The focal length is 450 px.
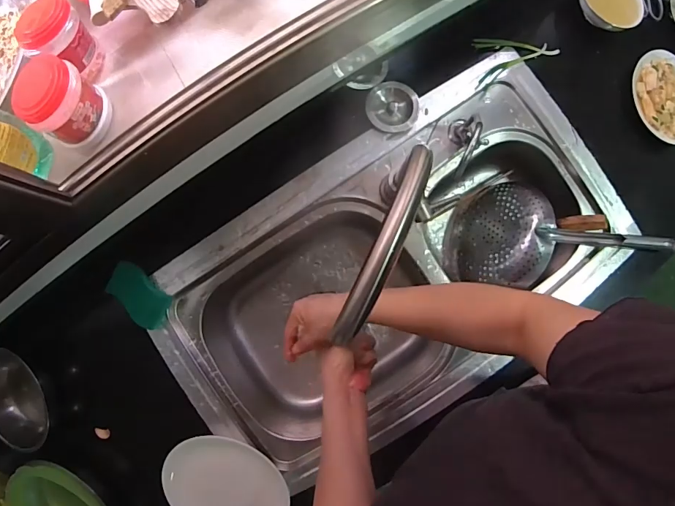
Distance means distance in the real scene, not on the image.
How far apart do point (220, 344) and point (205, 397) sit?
0.486 feet

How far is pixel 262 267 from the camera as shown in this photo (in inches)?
35.57

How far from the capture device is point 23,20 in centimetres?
44.6

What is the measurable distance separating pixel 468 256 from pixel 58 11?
2.588ft

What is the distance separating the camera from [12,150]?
18.77 inches

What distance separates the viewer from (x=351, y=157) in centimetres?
72.2

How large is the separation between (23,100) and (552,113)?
82.5 centimetres

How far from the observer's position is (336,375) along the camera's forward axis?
58.4cm

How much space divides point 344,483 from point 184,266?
0.443 metres

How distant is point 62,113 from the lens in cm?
46.0

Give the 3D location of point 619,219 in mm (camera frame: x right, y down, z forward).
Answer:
(504, -41, 692)

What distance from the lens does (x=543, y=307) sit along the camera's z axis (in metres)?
0.416

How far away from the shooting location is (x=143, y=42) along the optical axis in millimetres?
564

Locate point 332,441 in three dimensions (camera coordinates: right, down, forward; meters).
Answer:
(-0.008, 0.242, 0.540)

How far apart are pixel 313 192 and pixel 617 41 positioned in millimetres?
671

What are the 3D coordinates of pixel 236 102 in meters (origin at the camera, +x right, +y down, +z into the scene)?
(-0.143, -0.208, 0.596)

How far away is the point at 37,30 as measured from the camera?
0.447 meters
